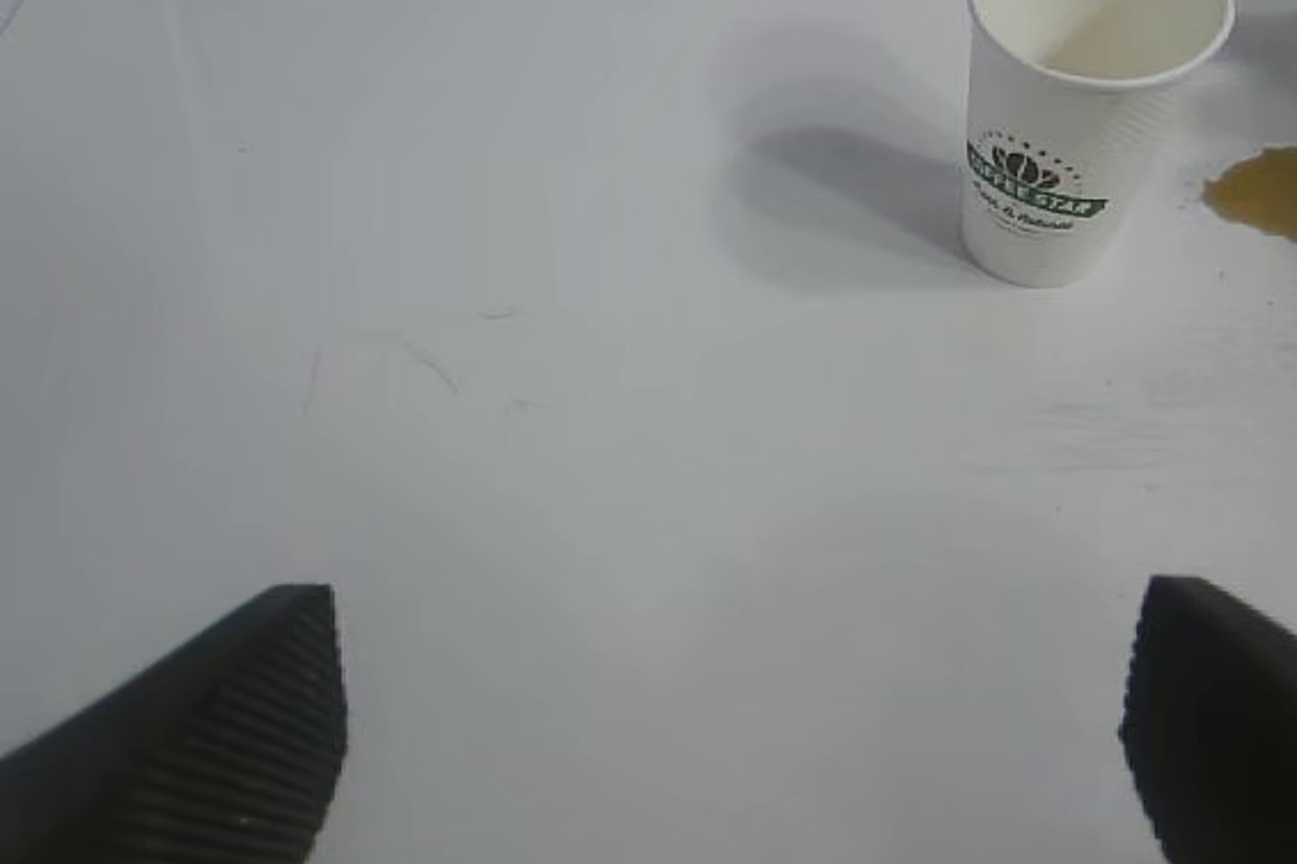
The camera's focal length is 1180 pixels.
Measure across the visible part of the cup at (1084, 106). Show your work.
Real size ≈ 7.2 cm
Endpoints: (972, 43), (1156, 146)
Size in the image = sqrt((1156 - 972)^2 + (146 - 43)^2) = 211 px
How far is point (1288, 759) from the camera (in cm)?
9.2
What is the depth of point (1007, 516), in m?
0.422
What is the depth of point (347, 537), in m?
0.424
